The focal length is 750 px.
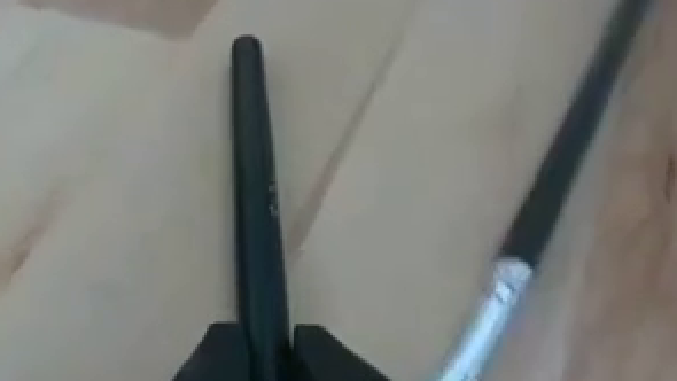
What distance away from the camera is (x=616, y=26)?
15.5 cm

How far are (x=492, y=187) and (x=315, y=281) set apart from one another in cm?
3.4

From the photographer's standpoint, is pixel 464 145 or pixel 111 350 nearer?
pixel 111 350

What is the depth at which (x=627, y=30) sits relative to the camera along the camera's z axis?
6.05 inches

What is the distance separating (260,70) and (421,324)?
58mm

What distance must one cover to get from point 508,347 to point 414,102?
5.1 cm

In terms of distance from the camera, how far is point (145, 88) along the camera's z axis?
0.142 meters

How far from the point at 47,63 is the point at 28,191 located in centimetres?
3.4

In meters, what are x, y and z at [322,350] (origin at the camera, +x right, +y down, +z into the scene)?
(-0.002, 0.020, 0.095)

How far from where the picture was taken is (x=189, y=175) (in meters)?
0.128

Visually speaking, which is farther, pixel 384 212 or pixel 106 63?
pixel 106 63

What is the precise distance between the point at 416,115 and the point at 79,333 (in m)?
0.071

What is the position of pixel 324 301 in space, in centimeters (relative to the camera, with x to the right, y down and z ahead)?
(-0.2, 1.7, 11.3)

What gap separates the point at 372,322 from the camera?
111 millimetres

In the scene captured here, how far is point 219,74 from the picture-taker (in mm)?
145

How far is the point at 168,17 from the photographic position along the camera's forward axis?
15.6cm

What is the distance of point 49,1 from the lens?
158 millimetres

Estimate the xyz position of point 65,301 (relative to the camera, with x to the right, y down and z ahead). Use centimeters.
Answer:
(-4.3, 1.7, 11.0)

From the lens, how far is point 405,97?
142mm

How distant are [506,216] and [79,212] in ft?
0.229
